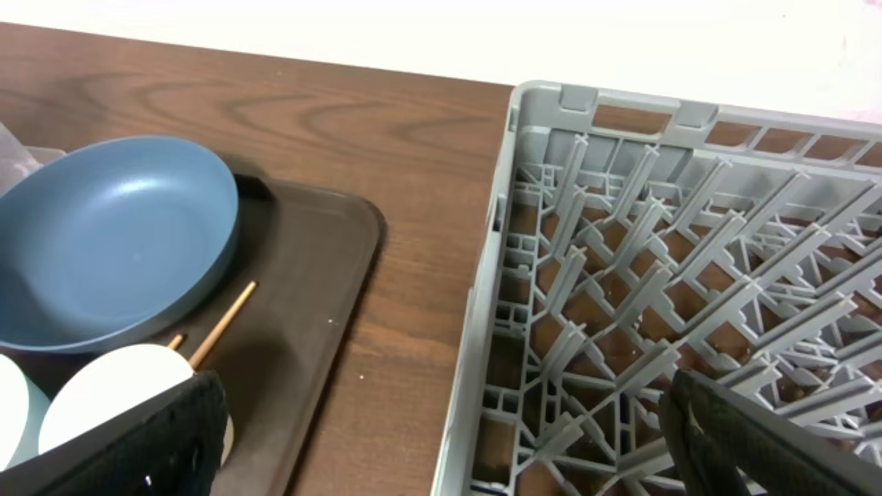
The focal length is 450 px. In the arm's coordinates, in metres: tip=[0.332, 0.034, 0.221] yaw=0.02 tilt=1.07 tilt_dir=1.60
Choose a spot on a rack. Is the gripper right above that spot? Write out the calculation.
Rack: at (662, 276)
Where the gripper would land: below the image
Error right in the image ≈ 0.139 m
Error up in the image ≈ 0.124 m
Image right, in the arm's axes = (cos(yaw), sin(yaw)) = (cos(0.02), sin(0.02)) = (1.000, 0.020)
Image up, in the arm's axes = (-sin(yaw), cos(yaw)) = (-0.020, 1.000)
Move = error right × image right + error up × image up = 0.139 × (1.000, 0.020) + 0.124 × (-0.020, 1.000) = (0.137, 0.127) m
Goal = tip + move = (0.332, 0.034) + (0.137, 0.127) = (0.469, 0.161) m
Distance to move = √(0.137² + 0.127²) = 0.187 m
Lined up (within 0.02 m)? 0.187 ≥ 0.02, so no
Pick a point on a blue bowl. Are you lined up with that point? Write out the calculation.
Blue bowl: at (110, 234)
Where the gripper would land: below the image
Error right in the image ≈ -0.295 m
Error up in the image ≈ 0.214 m
Image right, in the arm's axes = (cos(yaw), sin(yaw)) = (cos(0.02), sin(0.02)) = (1.000, 0.020)
Image up, in the arm's axes = (-sin(yaw), cos(yaw)) = (-0.020, 1.000)
Move = error right × image right + error up × image up = -0.295 × (1.000, 0.020) + 0.214 × (-0.020, 1.000) = (-0.299, 0.208) m
Goal = tip + move = (0.332, 0.034) + (-0.299, 0.208) = (0.033, 0.242) m
Distance to move = √((-0.299)² + 0.208²) = 0.364 m
Lined up (within 0.02 m)? 0.364 ≥ 0.02, so no
